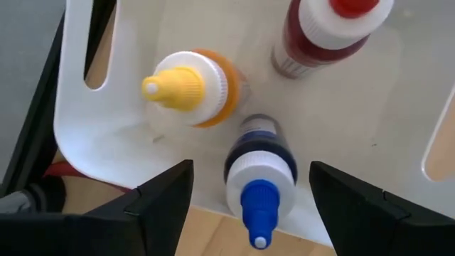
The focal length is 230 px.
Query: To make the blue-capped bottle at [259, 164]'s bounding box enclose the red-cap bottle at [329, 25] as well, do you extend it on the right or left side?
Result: right
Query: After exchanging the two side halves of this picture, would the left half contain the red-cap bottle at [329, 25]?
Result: yes
